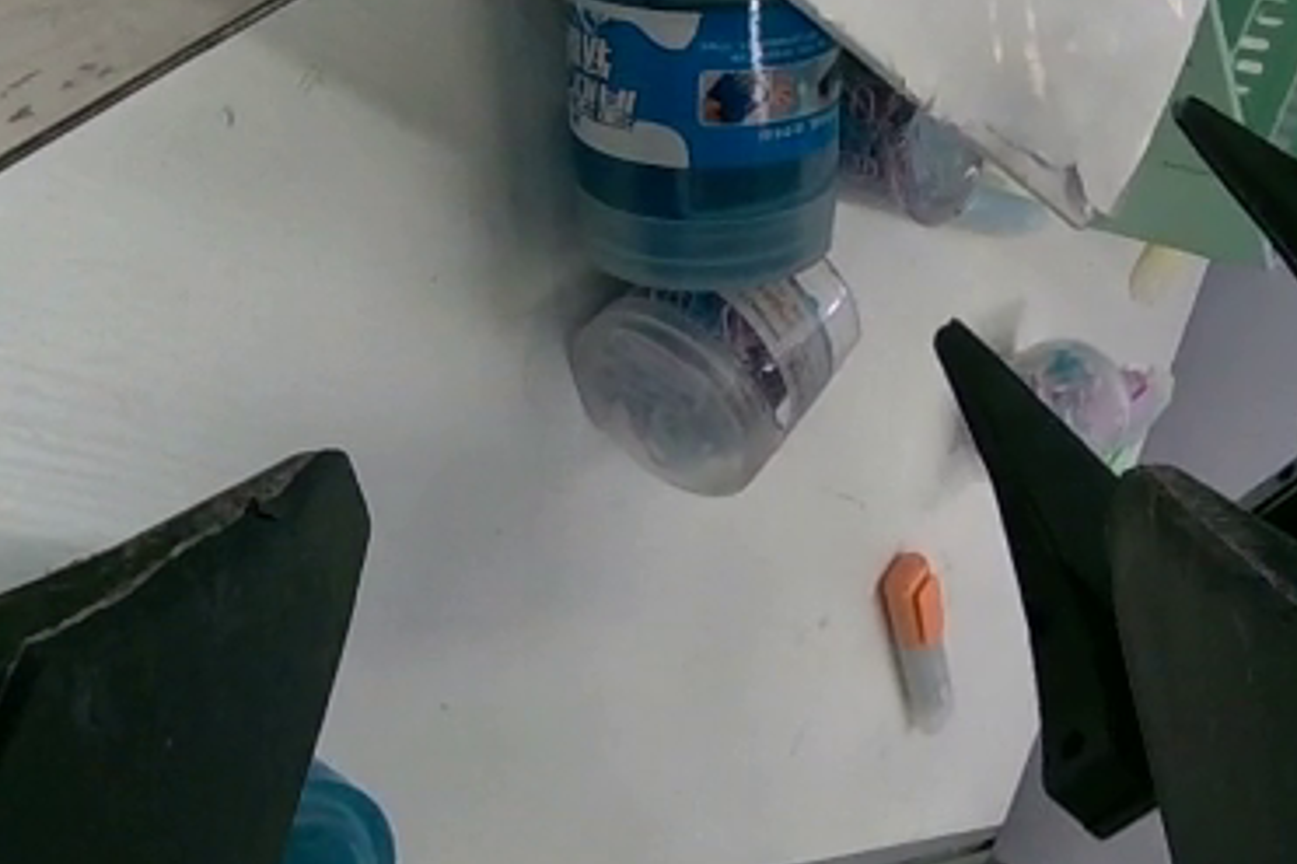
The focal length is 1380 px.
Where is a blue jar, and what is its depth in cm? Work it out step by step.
Location: (707, 89)
Opposite edges: (571, 111), (837, 111)
Apparent size = 837 - 571 = 266 px
Real size ~ 6.0 cm
Depth = focal length * real size / apparent size = 1380 * 6.0 / 266 = 31.1 cm
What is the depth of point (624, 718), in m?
0.44
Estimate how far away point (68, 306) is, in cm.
24.8
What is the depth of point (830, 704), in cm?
56.7
